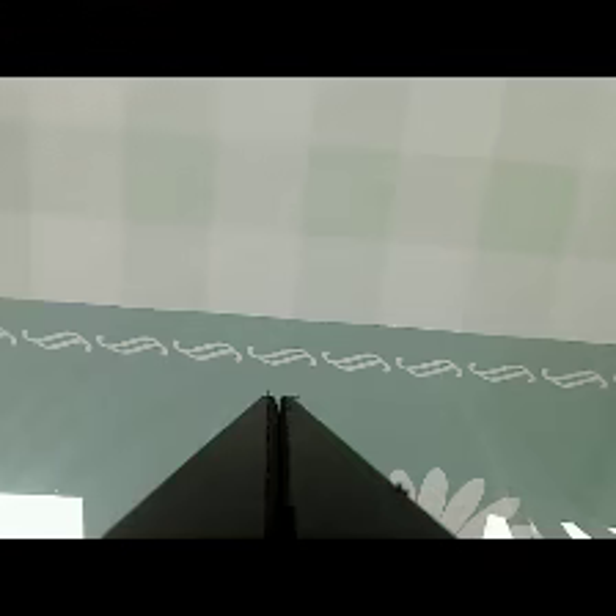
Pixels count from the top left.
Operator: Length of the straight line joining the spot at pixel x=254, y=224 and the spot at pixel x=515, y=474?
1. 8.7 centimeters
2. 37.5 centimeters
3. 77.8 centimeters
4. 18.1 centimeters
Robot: 4. 18.1 centimeters
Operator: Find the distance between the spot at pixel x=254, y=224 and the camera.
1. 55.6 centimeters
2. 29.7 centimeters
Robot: 2. 29.7 centimeters
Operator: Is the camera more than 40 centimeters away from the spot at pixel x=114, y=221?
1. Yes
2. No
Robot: 2. No
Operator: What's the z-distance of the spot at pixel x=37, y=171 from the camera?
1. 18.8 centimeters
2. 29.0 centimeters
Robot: 2. 29.0 centimeters
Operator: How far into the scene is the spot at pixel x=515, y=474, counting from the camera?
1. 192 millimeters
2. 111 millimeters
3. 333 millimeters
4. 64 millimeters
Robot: 3. 333 millimeters
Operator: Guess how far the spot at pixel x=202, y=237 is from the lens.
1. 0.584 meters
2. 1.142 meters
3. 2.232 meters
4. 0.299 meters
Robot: 4. 0.299 meters
